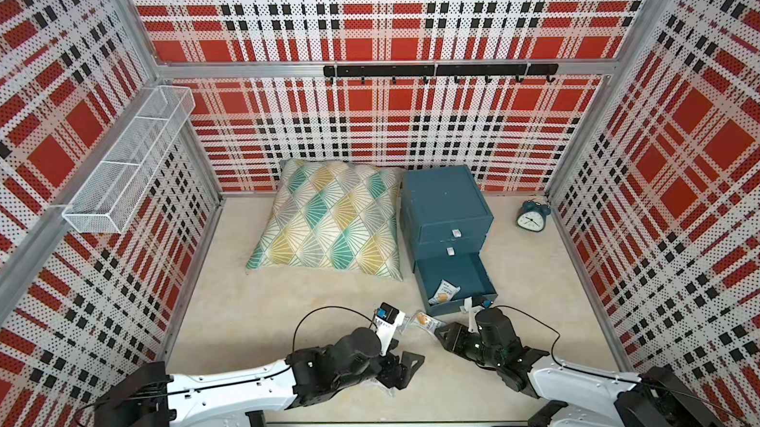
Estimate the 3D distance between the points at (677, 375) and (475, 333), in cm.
44.3
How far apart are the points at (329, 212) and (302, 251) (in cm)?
12.7
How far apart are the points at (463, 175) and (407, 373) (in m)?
0.550
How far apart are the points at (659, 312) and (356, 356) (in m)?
0.742
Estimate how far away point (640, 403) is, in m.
0.441
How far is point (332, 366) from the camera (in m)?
0.589
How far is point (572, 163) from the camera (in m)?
1.140
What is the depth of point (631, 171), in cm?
90.5
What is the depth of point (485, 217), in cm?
88.0
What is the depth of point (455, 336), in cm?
78.5
